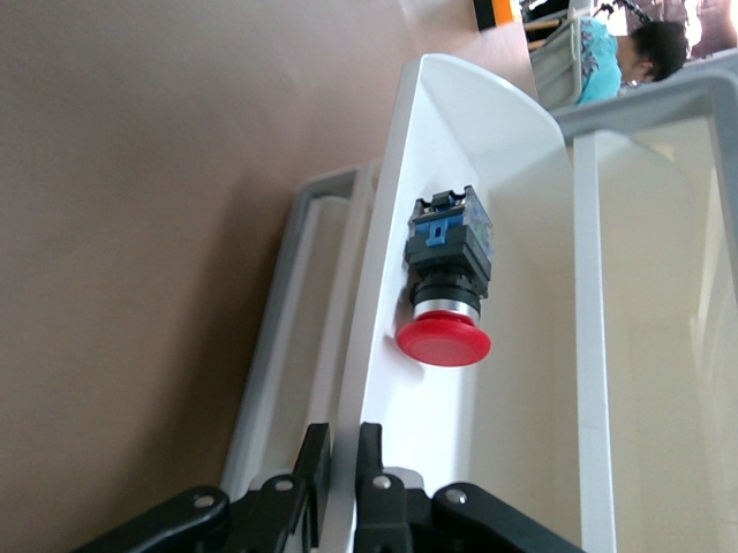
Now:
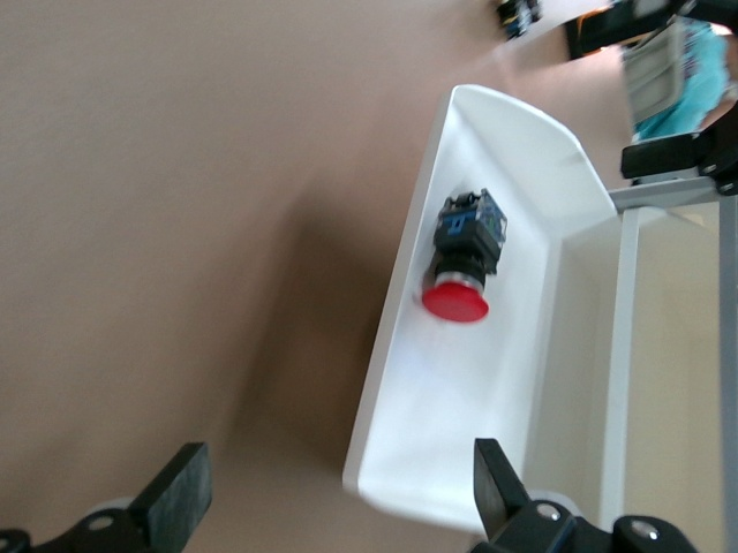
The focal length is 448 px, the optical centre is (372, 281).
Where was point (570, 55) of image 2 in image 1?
[477, 22]
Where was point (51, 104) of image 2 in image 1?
out of view
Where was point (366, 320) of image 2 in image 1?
[212, 321]
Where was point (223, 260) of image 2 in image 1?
out of view
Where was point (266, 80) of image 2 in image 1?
out of view
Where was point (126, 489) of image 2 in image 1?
out of view
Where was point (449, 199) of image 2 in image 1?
moved
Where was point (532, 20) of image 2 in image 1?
out of view
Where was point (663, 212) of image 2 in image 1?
[625, 139]
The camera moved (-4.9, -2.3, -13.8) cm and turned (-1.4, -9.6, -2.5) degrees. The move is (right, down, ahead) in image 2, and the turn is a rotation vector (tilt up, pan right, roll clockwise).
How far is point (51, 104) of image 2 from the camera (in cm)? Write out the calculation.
Same point in image 1: out of view, so can't triangulate
Depth by eye ~ 25.2 cm
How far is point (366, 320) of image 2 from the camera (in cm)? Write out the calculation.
Same point in image 1: (212, 321)
Lens distortion: small
With the camera's turn undone = (212, 321) rotated by (1.4, 9.6, 2.5) degrees = (291, 303)
Shift in x = 291 - 366 = -75 px
Pixels from centre = 291 - 372 = -81 px
Depth = (focal length * move right - pixels from centre * move ahead) / shift = (448 * (-4.9) - (-81) * (-13.8)) / (-75) = (-2195.2 - 1117.8) / (-75) = -3313 / (-75) = 44.2 cm
